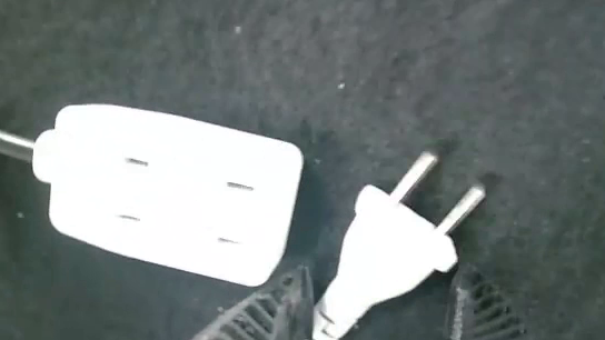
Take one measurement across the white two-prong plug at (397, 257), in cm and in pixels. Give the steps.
Real span ≈ 2.2 cm
Edges: (345, 236), (433, 272)
Span in the image = √((433 − 345)² + (272 − 236)²) = 95 px
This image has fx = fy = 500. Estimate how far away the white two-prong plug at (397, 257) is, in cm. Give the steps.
Depth = focal length × real span ÷ span in the image = 500 × 2.2 ÷ 95 = 11.6 cm
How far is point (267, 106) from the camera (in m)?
0.119
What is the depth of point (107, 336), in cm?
13.4
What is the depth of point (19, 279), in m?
0.133
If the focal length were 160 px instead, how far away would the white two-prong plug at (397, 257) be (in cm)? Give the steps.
Depth = focal length × real span ÷ span in the image = 160 × 2.2 ÷ 95 = 3.7 cm
